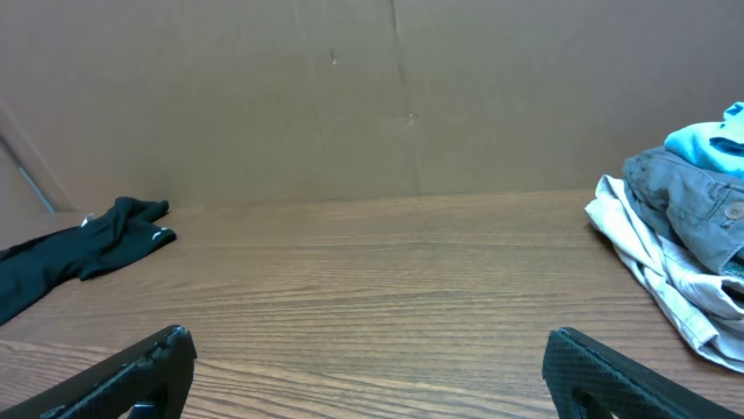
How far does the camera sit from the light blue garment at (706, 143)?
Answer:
About 35.4 cm.
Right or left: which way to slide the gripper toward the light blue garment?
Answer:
Right.
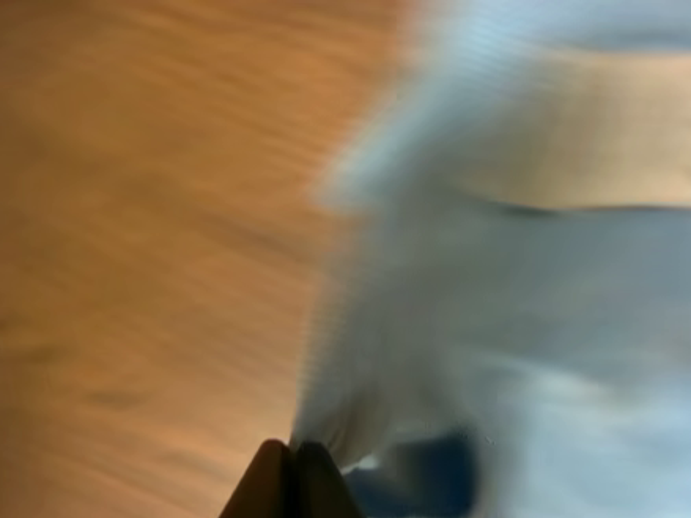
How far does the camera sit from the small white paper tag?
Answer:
About 14.1 cm.
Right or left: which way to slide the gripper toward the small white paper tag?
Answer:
Right.
